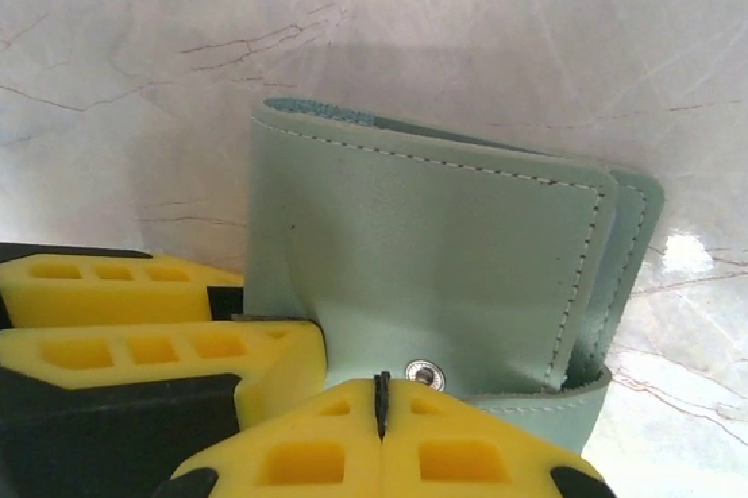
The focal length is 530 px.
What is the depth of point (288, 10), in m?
0.11
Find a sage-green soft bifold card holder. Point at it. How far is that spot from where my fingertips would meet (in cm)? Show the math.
Where the fingertips would meet: pixel (381, 409), depth ≈ 9.3 cm
Sage-green soft bifold card holder: pixel (482, 258), depth ≈ 9.7 cm
Ahead = object depth - fingertip depth = 9.7 - 9.3 = 0.4 cm
Right of the fingertips ≈ 1.9 cm
Down from the fingertips ≈ -2.6 cm
Total distance = sqrt(ahead^2 + right^2 + down^2) = sqrt(0.4^2 + 1.9^2 + (-2.6)^2) = 3.2 cm
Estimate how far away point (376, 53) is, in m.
0.11
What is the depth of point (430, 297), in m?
0.10
